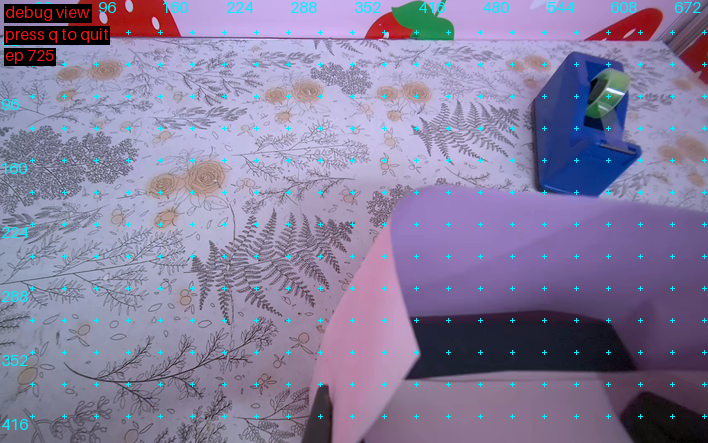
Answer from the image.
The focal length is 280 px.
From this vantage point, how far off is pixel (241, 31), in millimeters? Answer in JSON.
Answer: {"estimate_mm": 434}
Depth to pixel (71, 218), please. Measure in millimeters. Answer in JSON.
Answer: {"estimate_mm": 248}
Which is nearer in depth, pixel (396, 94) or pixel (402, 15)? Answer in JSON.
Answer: {"estimate": "pixel (396, 94)"}
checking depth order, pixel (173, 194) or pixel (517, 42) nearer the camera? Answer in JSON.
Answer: {"estimate": "pixel (173, 194)"}
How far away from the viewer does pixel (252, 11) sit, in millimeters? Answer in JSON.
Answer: {"estimate_mm": 423}
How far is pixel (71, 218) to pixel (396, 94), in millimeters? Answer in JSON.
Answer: {"estimate_mm": 390}
